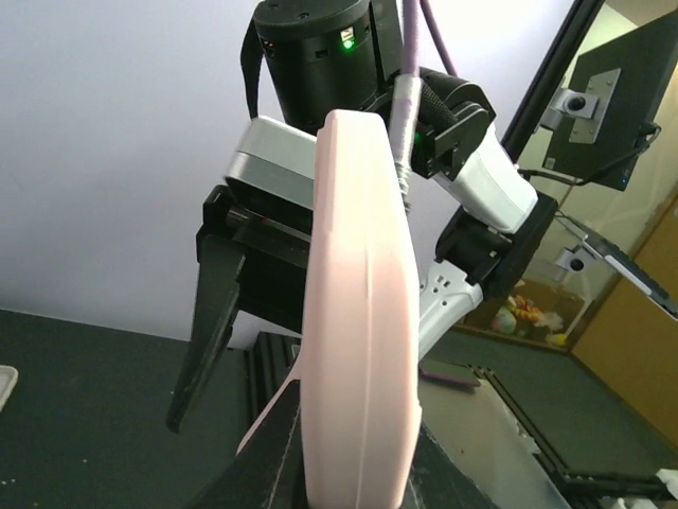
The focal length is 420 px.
Depth reading at the spot at pixel (146, 366)? Roughly is fine.
595 mm
At what distance from the camera does the case seen at (360, 319) appear? Roughly is fine.
62 mm
Now determine: the spot at pixel (608, 88) or the spot at pixel (604, 460), which is farther from the camera?
the spot at pixel (604, 460)
Which one's nearer, the spot at pixel (14, 336) or the spot at pixel (24, 443)?
the spot at pixel (24, 443)
Verify: the spot at pixel (265, 472) has smaller depth from the camera than the spot at pixel (165, 287). (Y/N)
Y
